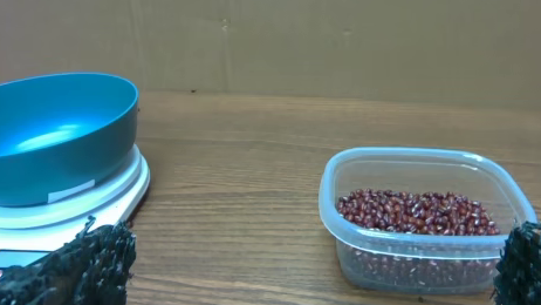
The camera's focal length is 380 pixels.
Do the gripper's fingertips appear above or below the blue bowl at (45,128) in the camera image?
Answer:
Below.
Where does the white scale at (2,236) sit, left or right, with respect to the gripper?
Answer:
Left.
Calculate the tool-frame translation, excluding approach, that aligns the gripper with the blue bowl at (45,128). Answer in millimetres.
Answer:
Left 297 mm / down 115 mm.
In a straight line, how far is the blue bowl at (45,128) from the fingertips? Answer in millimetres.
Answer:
About 427 mm.
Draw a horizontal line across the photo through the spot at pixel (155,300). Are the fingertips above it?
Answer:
Yes.
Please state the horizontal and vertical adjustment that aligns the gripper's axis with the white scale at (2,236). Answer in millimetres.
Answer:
Left 260 mm / down 150 mm.
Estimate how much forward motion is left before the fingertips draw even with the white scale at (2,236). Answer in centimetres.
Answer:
About 16.3 cm.
